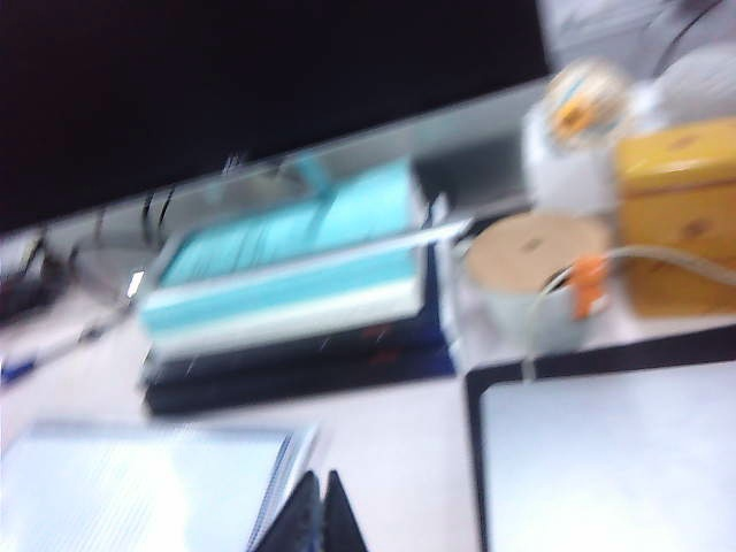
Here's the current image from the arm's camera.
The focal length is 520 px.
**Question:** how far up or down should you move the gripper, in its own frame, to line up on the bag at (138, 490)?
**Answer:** Down by 28.8cm

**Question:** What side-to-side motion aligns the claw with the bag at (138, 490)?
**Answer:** Left by 18.5cm

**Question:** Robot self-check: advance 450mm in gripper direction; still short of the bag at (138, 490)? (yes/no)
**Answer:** No

